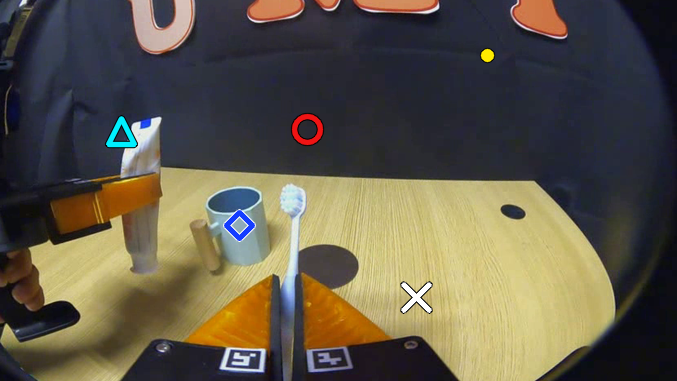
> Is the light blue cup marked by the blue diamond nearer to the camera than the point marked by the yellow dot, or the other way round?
The light blue cup marked by the blue diamond is the nearer one.
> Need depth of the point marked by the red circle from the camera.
The depth is 52.8 centimeters.
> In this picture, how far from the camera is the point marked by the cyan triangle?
Around 60.4 centimeters.
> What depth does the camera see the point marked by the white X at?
Estimated at 26.9 centimeters.
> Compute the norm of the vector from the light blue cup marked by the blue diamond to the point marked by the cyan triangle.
roughly 70.4 centimeters
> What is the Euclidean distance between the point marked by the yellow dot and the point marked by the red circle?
About 40.1 centimeters.
